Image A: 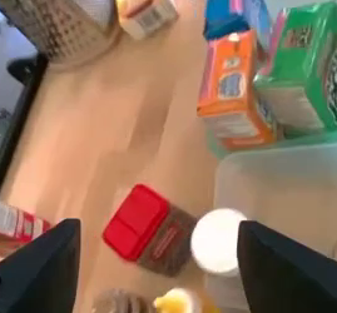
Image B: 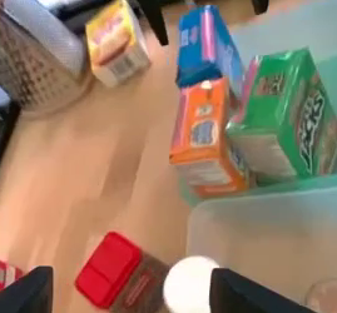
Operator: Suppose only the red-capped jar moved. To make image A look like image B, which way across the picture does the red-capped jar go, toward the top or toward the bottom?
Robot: toward the bottom
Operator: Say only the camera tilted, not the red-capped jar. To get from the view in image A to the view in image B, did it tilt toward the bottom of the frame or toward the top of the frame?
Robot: toward the top of the frame
